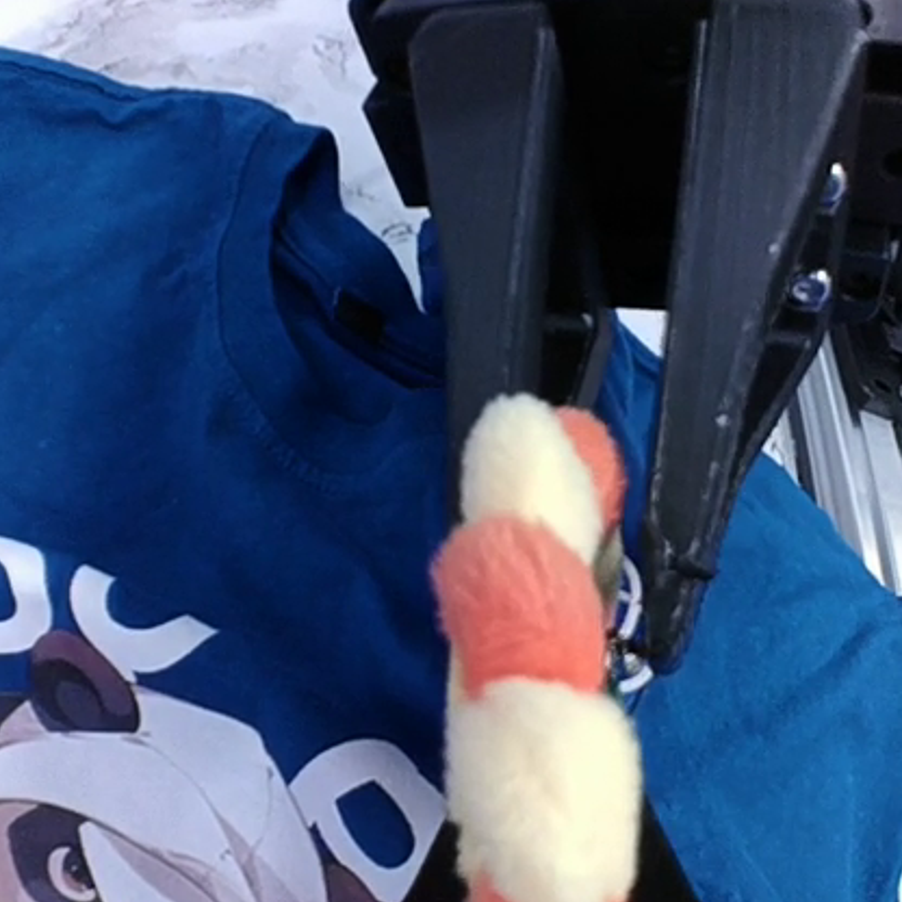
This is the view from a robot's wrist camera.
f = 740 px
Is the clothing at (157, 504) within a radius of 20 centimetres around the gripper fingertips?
yes
